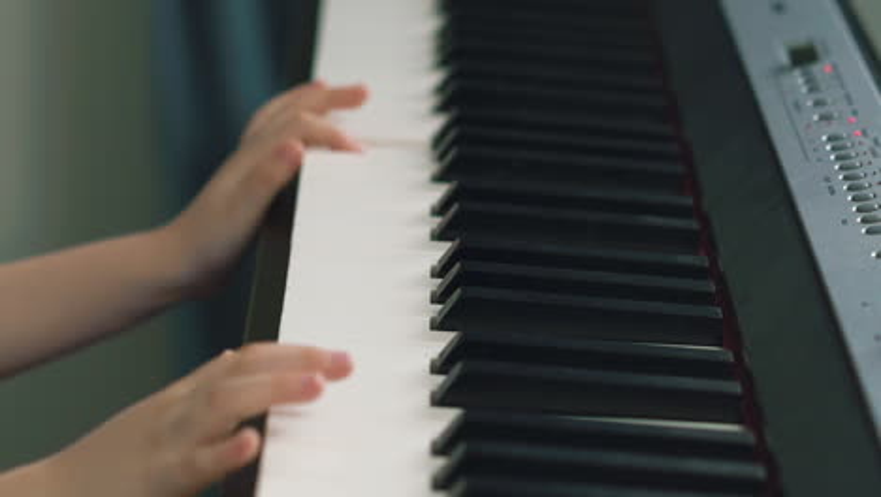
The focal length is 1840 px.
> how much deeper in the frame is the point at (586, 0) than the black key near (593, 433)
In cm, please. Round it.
27 cm
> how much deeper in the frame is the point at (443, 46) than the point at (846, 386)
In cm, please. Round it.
24 cm
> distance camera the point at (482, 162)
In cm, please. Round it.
69 cm
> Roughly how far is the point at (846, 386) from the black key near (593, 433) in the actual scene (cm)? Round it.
8 cm
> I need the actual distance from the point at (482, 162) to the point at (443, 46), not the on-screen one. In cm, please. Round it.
11 cm
